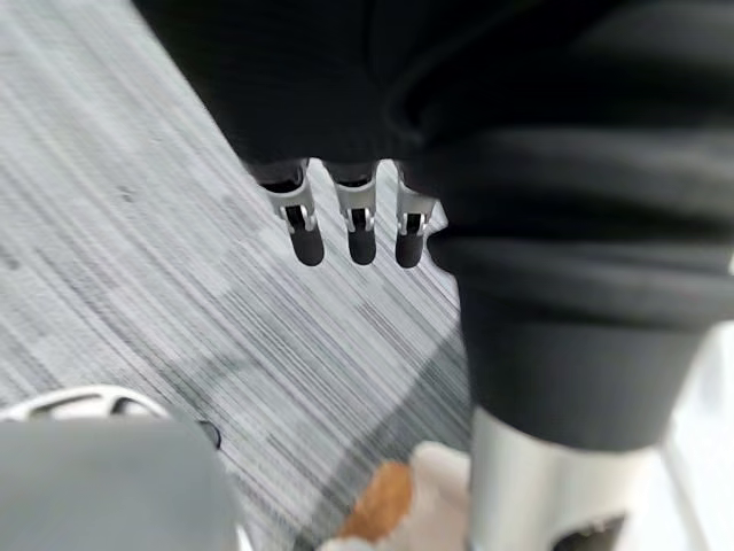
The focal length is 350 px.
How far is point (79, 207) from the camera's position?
503mm

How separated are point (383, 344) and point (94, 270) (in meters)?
0.45

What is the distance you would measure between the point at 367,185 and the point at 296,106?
67 mm

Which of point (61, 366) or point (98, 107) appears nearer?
point (61, 366)

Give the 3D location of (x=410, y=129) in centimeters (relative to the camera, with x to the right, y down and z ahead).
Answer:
(0.7, -3.1, 6.9)

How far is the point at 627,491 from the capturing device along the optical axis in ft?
0.23

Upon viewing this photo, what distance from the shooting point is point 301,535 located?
0.51 m

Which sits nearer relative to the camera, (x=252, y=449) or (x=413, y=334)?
(x=252, y=449)

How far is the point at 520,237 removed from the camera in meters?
0.06

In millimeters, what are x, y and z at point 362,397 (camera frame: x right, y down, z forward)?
(-23, 190, 593)

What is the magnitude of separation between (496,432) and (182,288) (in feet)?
1.81

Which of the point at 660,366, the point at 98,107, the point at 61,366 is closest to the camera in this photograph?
the point at 660,366

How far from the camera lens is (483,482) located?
83mm

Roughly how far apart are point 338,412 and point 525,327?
55.3 centimetres

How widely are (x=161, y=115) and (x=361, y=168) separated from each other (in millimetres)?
639

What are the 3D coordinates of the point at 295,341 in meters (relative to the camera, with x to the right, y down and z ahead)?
(-0.134, 0.091, 0.571)

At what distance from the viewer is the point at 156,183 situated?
55.2 centimetres

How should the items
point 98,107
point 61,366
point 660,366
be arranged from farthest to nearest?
point 98,107, point 61,366, point 660,366

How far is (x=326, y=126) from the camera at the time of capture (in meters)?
0.08

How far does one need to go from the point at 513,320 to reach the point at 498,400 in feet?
0.06

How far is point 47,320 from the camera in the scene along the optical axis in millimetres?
454

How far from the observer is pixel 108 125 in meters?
0.55

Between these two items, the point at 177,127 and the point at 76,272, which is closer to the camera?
the point at 76,272
